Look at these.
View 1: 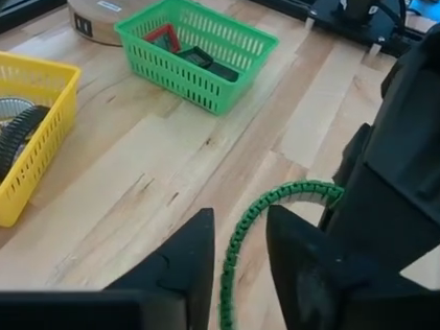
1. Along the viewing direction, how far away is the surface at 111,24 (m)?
0.407 m
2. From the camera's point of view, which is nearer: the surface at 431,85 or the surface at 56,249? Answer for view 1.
the surface at 431,85
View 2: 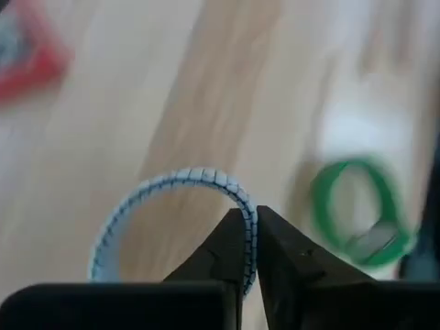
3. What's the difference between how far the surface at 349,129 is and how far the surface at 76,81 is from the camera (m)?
0.080 m
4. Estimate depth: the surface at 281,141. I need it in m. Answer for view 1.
0.366 m
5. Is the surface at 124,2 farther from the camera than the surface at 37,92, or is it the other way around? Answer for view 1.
the surface at 124,2
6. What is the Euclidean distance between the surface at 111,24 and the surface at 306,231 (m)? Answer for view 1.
0.403 m
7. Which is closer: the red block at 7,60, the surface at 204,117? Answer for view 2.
the red block at 7,60
